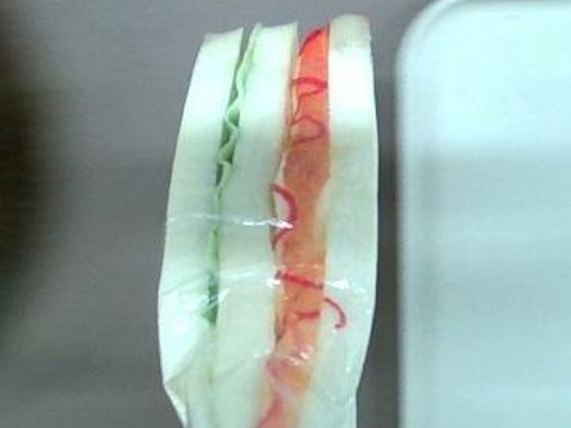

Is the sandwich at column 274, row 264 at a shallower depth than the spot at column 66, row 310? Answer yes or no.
Yes
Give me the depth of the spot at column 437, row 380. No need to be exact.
Around 32 centimeters
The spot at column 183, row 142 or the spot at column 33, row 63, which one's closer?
The spot at column 183, row 142
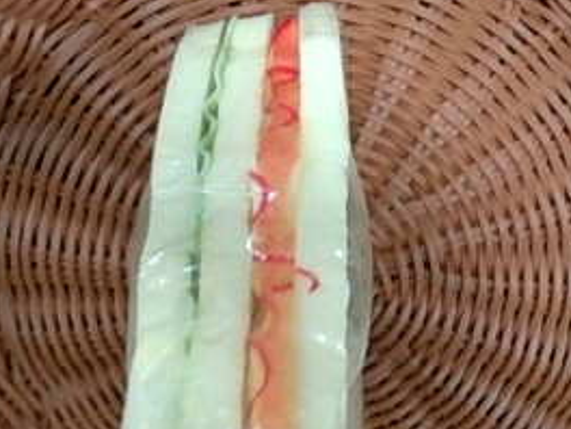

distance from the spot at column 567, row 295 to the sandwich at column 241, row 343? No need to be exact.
Around 13 centimeters
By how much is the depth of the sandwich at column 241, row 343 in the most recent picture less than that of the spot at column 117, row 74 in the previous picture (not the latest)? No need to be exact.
10 centimeters
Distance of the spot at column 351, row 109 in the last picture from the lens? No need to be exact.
Around 26 centimeters
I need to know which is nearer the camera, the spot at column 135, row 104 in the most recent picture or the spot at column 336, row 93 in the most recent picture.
The spot at column 336, row 93 in the most recent picture
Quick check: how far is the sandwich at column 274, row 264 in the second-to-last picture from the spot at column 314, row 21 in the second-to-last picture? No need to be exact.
Around 17 centimeters
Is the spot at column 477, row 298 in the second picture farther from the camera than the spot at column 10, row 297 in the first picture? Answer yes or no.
No
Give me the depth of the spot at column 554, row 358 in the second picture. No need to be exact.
Around 27 centimeters
